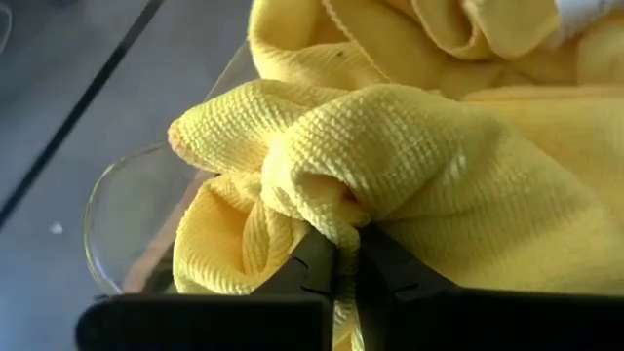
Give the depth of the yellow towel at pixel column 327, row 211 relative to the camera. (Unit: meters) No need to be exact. 0.1
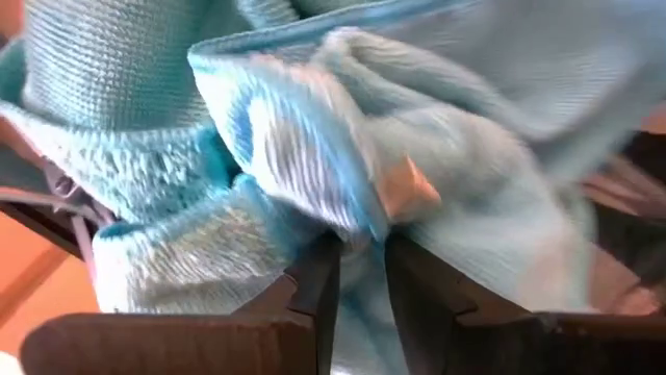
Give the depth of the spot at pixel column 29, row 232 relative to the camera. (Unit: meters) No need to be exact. 0.2
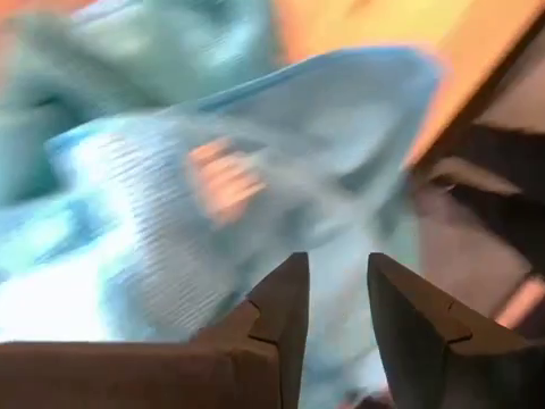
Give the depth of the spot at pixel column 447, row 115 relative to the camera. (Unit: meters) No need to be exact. 0.3
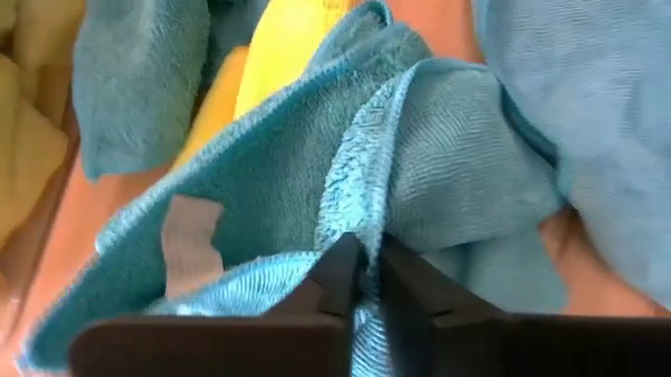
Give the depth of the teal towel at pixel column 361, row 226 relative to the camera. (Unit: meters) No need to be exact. 0.1
